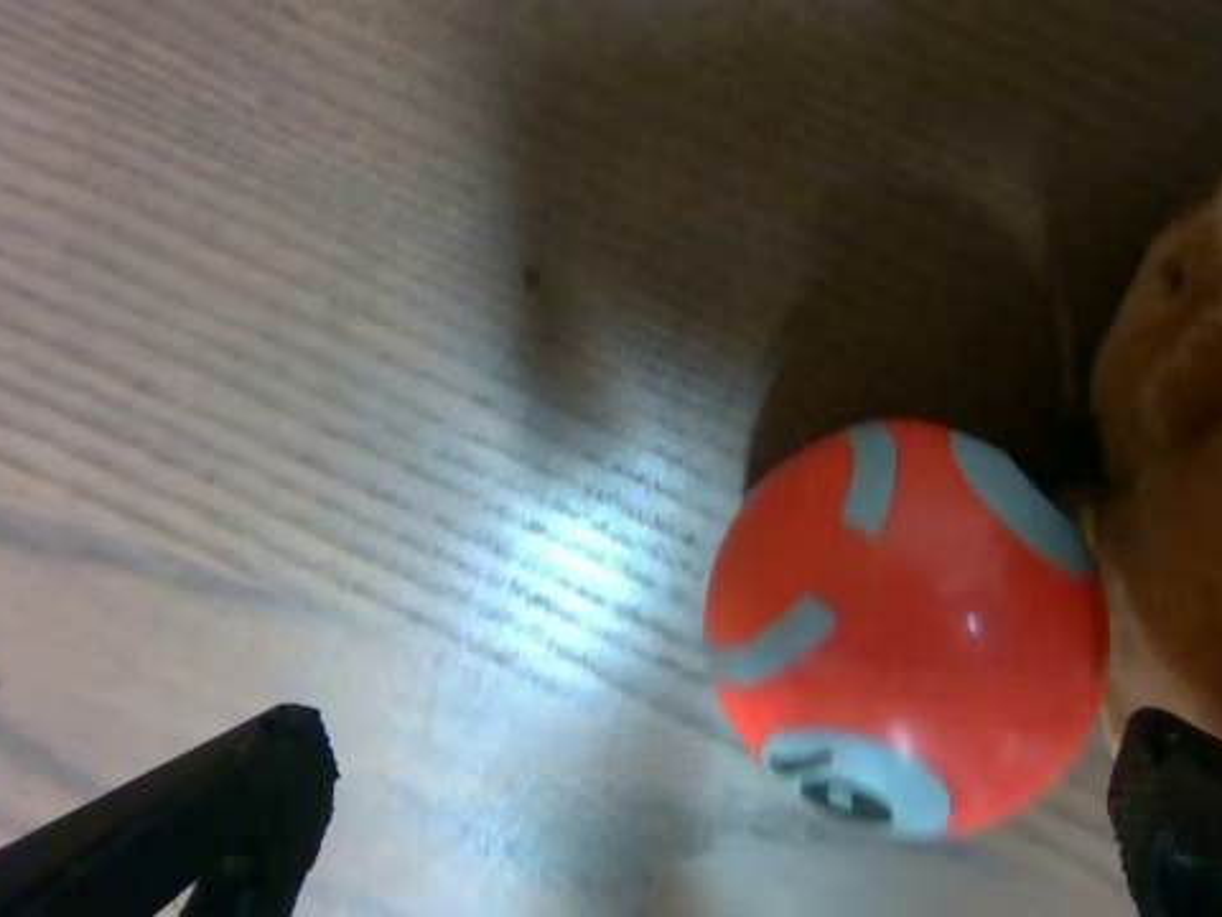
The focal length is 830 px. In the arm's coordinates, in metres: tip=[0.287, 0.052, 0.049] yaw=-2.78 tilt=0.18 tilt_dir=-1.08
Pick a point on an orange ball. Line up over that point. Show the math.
Orange ball: pixel (902, 587)
Going straight down, the gripper lands at: (706, 660)
Offset right in the image ≈ 0.024 m
Offset up in the image ≈ 0.015 m
Image right, in the arm's axes = (cos(yaw), sin(yaw)) = (cos(-2.78), sin(-2.78)) = (-0.935, -0.354)
Image up, in the arm's axes = (-sin(yaw), cos(yaw)) = (0.354, -0.935)
Move = offset right × image right + offset up × image up = 0.024 × (-0.935, -0.354) + 0.015 × (0.354, -0.935) = (-0.017, -0.023) m
New position = tip + move = (0.287, 0.052) + (-0.017, -0.023) = (0.270, 0.029) m
Length of the move = √((-0.017)² + (-0.023)²) = 0.029 m
Already lined up (within 0.02 m)? 0.029 ≥ 0.02, so no
